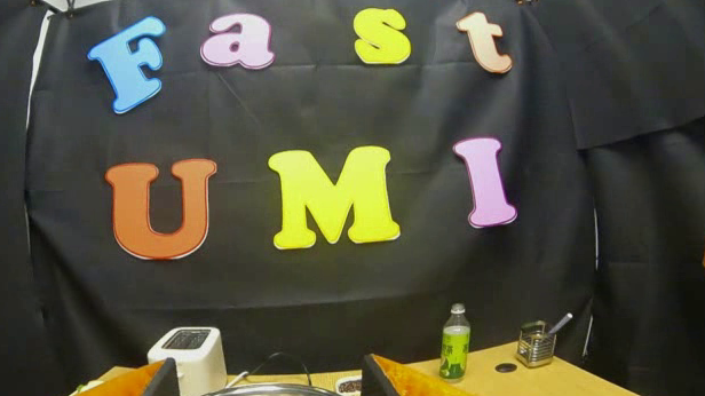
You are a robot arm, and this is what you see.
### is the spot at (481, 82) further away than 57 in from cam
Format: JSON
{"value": false}

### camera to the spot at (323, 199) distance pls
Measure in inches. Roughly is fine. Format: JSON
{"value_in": 39}

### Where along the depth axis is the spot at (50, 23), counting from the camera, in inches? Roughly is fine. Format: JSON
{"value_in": 32}

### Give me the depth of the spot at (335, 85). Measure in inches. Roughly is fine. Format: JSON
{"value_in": 40}

